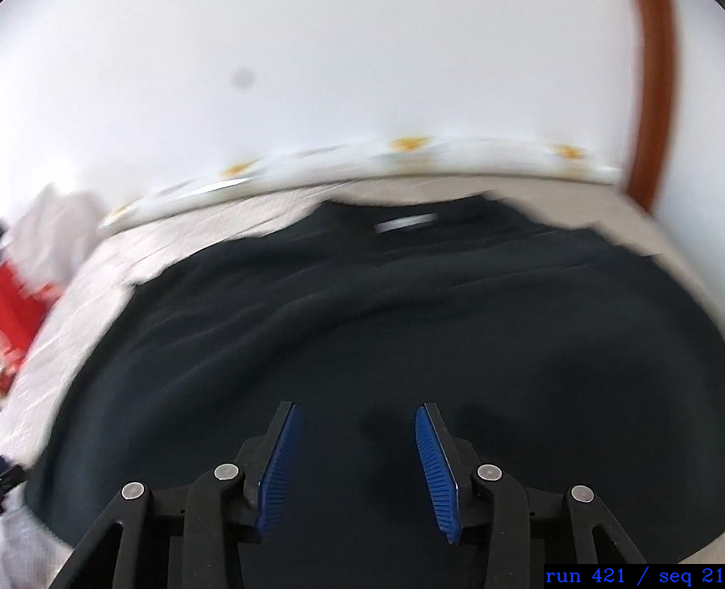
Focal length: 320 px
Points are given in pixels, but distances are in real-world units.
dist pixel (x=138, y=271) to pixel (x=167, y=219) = 13.1 centimeters.
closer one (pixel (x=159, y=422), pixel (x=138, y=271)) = Pixel (x=159, y=422).
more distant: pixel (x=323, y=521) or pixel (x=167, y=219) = Pixel (x=167, y=219).
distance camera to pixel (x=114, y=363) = 18.4 centimeters.
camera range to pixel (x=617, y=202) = 37.2 centimeters.
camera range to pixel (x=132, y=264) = 38.5 centimeters.
